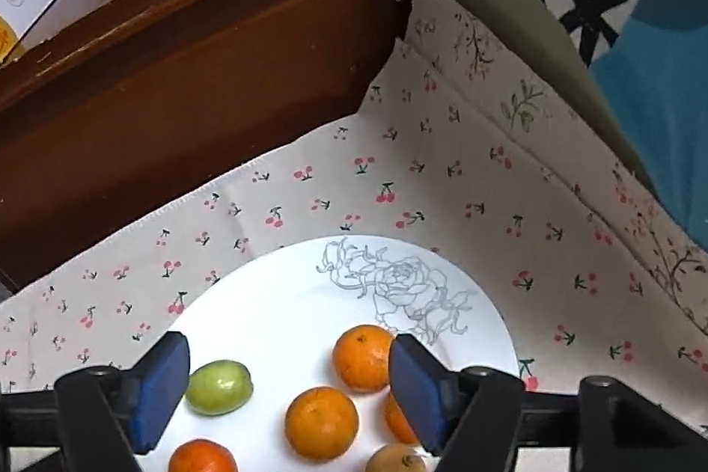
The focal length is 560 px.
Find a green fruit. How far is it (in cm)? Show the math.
Position in the image: (221, 387)
Endpoints: (210, 362), (227, 413)
Size in the image = sqrt((227 - 210)^2 + (413 - 362)^2) = 54 px
True size: about 2.8 cm
Depth = focal length * true size / size in the image = 560 * 2.8 / 54 = 29.0 cm
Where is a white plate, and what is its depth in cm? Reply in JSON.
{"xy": [279, 313], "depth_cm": 31.6}
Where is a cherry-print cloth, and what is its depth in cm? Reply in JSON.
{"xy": [462, 158], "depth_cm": 33.2}
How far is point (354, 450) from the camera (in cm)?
24.1
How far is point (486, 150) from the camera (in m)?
0.31
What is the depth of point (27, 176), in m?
0.43
